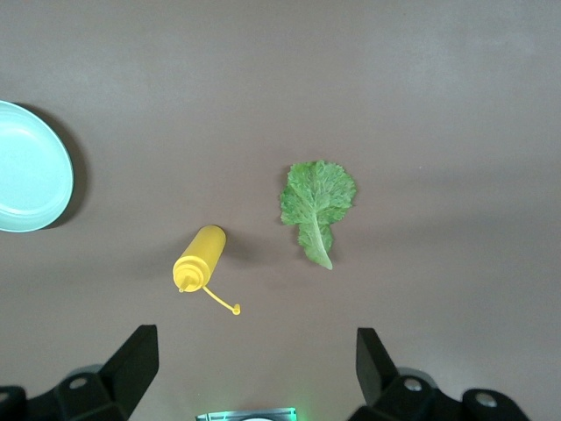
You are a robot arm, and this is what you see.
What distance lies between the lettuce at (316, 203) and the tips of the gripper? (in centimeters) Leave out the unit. 37.3
